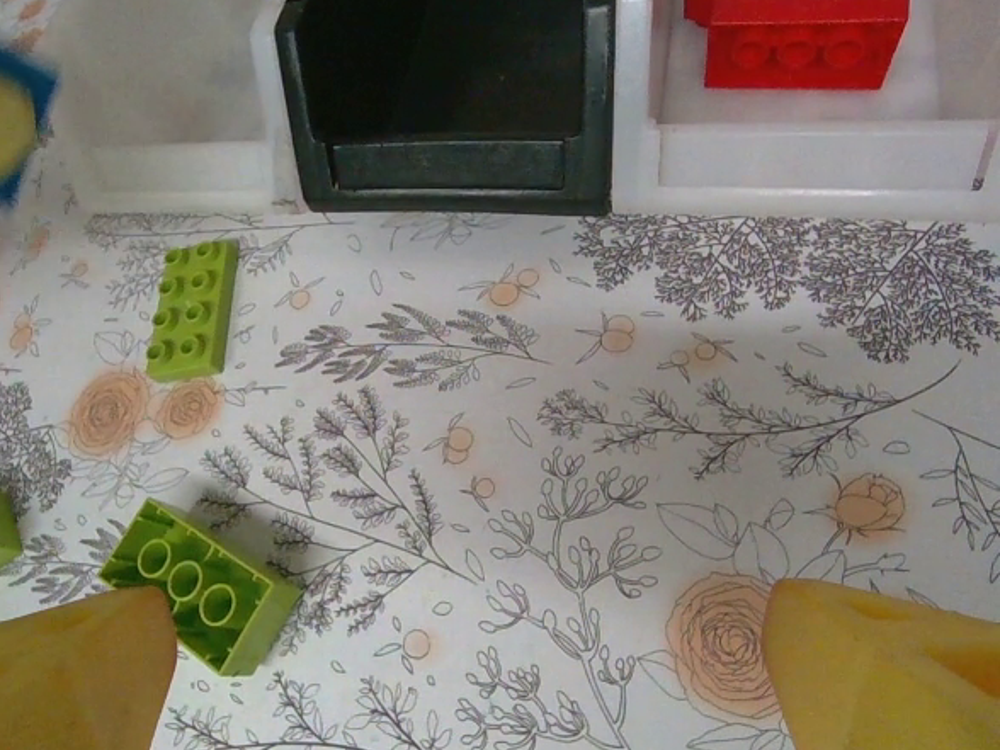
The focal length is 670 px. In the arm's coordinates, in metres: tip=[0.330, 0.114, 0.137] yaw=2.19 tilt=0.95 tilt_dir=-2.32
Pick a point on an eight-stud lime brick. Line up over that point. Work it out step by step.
Eight-stud lime brick: at (186, 349)
Going straight down, the gripper lands at: (578, 665)
Error right in the image ≈ -0.148 m
Error up in the image ≈ 0.125 m
Image right, in the arm's axes = (cos(yaw), sin(yaw)) = (cos(2.19), sin(2.19)) = (-0.580, 0.814)
Image up, in the arm's axes = (-sin(yaw), cos(yaw)) = (-0.814, -0.580)
Move = error right · image right + error up · image up = -0.148 · (-0.580, 0.814) + 0.125 · (-0.814, -0.580) = (-0.016, -0.193) m
Target = tip + move = (0.330, 0.114) + (-0.016, -0.193) = (0.314, -0.079) m
Distance to move = √((-0.016)² + (-0.193)²) = 0.194 m
Lined up before the move (within 0.02 m)? 0.194 ≥ 0.02, so no
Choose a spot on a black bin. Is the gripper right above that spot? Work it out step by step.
Black bin: at (446, 80)
Going straight down, the gripper lands at: (578, 665)
Error right in the image ≈ -0.035 m
Error up in the image ≈ 0.251 m
Image right, in the arm's axes = (cos(yaw), sin(yaw)) = (cos(2.19), sin(2.19)) = (-0.580, 0.814)
Image up, in the arm's axes = (-sin(yaw), cos(yaw)) = (-0.814, -0.580)
Move = error right · image right + error up · image up = -0.035 · (-0.580, 0.814) + 0.251 · (-0.814, -0.580) = (-0.184, -0.174) m
Target = tip + move = (0.330, 0.114) + (-0.184, -0.174) = (0.146, -0.060) m
Distance to move = √((-0.184)² + (-0.174)²) = 0.253 m
Lined up (within 0.02 m)? 0.253 ≥ 0.02, so no
